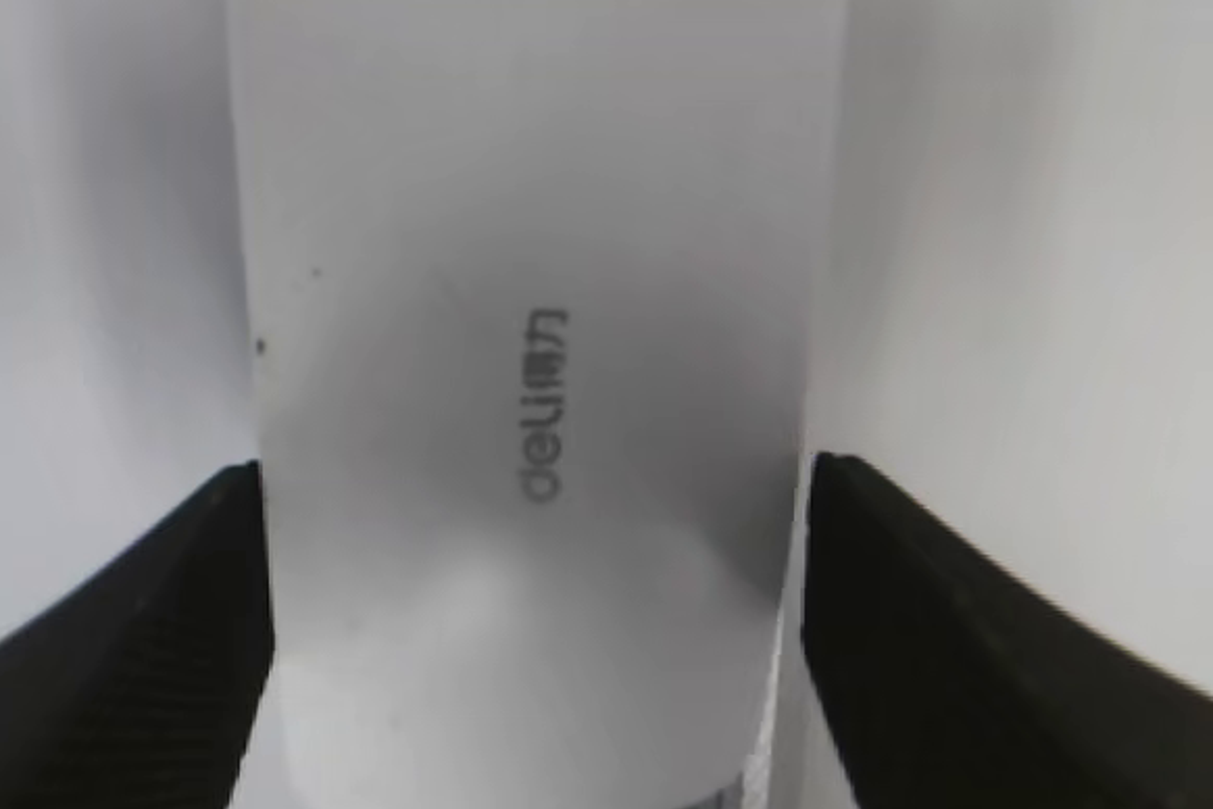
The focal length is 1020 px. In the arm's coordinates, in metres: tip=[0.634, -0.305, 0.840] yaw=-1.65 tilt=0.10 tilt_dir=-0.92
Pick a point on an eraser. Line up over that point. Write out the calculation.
Eraser: at (536, 230)
Spot straight below the gripper: (541, 531)
Offset right in the image ≈ -0.001 m
Offset up in the image ≈ 0.039 m
Image right, in the arm's axes = (cos(yaw), sin(yaw)) = (cos(-1.65), sin(-1.65)) = (-0.079, -0.997)
Image up, in the arm's axes = (-sin(yaw), cos(yaw)) = (0.997, -0.079)
Move = offset right * image right + offset up * image up = -0.001 * (-0.079, -0.997) + 0.039 * (0.997, -0.079) = (0.039, -0.002) m
Goal = tip + move = (0.634, -0.305) + (0.039, -0.002) = (0.673, -0.307) m
Distance to move = sqrt(0.039^2 + (-0.002)^2) = 0.039 m
Lined up before the move (within 0.02 m)? 0.039 >= 0.02, so no
